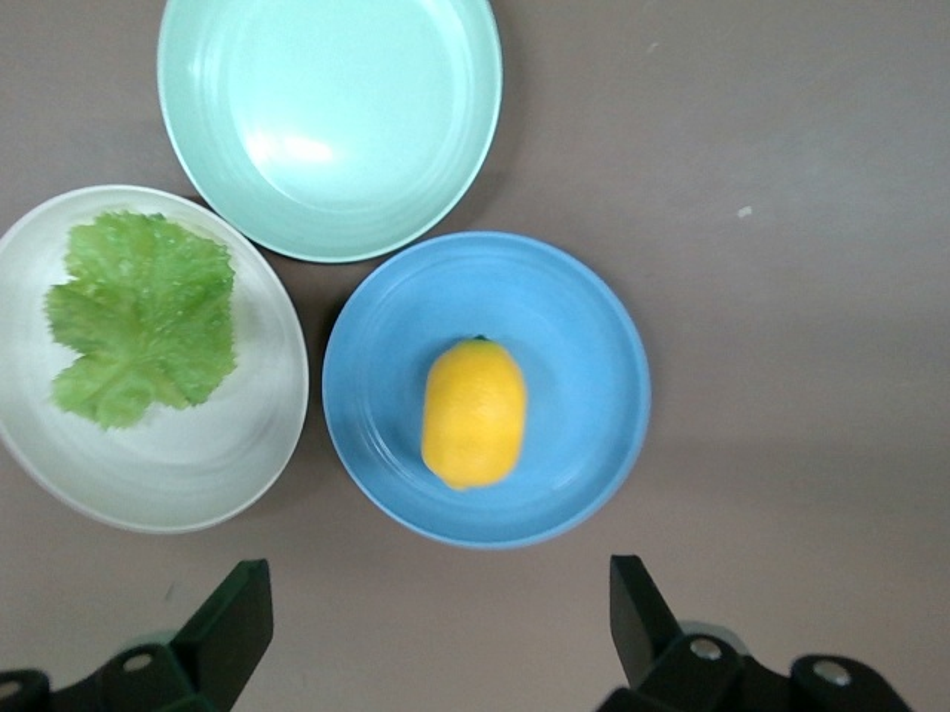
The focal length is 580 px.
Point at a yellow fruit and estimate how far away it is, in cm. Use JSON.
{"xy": [477, 393], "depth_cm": 30.8}
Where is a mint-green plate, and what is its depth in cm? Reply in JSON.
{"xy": [331, 122], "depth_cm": 33.5}
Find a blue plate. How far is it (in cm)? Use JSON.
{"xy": [512, 289], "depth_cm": 34.3}
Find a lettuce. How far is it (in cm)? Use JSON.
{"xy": [143, 307], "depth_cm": 34.0}
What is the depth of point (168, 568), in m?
0.424
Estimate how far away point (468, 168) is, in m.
0.319
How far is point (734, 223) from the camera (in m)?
0.336
